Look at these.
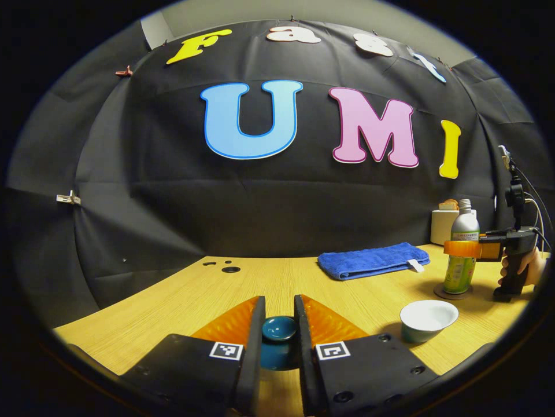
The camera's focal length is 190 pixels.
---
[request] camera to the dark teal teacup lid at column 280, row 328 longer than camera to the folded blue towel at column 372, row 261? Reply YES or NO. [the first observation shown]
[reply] NO.
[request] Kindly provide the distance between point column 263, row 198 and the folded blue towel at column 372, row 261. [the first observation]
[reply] 381mm.
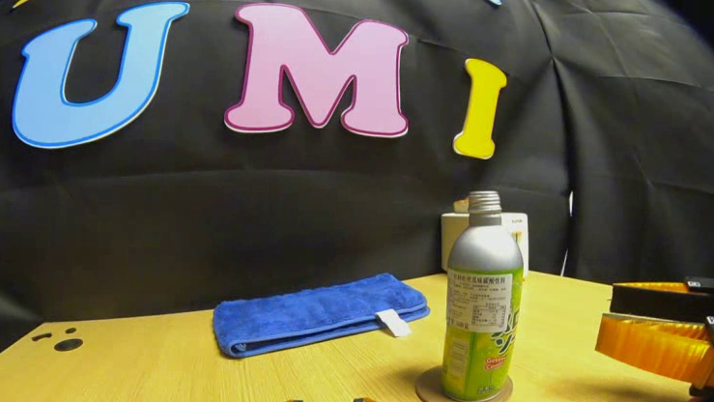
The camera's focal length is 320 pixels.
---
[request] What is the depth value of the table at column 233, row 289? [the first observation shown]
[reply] 354mm.
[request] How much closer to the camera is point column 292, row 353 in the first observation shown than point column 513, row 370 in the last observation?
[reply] 161mm.
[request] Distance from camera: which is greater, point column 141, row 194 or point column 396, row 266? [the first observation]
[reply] Point column 141, row 194.
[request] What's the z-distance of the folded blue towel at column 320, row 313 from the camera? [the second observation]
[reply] 421mm.
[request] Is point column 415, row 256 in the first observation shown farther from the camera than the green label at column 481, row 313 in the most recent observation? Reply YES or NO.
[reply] YES.
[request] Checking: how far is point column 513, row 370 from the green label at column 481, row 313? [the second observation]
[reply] 127mm.
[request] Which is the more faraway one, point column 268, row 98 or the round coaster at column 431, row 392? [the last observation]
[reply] Point column 268, row 98.
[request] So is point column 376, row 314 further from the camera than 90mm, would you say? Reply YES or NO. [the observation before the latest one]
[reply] YES.
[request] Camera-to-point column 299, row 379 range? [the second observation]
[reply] 265mm.
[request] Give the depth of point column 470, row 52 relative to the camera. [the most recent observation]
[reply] 675mm.
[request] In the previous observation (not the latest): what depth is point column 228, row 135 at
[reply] 506mm.
